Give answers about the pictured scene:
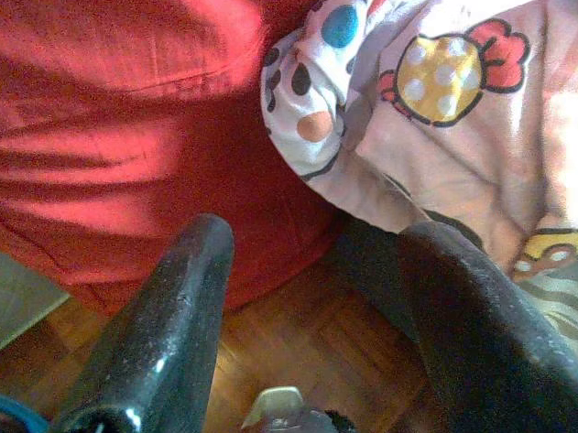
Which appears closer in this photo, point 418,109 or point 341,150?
point 418,109

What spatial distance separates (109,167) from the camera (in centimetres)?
25.2

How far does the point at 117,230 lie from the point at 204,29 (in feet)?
0.602

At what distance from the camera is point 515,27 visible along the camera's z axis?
250mm

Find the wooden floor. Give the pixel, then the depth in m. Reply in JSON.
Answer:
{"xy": [305, 354], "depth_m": 0.586}

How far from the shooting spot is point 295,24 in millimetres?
281

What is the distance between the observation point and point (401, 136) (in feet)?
0.892

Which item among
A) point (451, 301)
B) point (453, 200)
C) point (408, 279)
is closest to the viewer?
point (451, 301)

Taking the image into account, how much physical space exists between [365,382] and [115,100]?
0.539 metres

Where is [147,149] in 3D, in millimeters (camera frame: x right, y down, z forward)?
(-102, -48, 263)

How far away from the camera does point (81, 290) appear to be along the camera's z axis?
0.372 metres

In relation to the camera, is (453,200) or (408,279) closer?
(408,279)

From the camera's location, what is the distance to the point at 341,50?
0.254 meters

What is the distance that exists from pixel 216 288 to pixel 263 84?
8.93 inches

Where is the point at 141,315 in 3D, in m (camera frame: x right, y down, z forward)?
(-0.025, 0.017, 0.061)

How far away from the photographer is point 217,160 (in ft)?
1.073

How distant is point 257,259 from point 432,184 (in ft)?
0.993

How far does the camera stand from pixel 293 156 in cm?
29.1
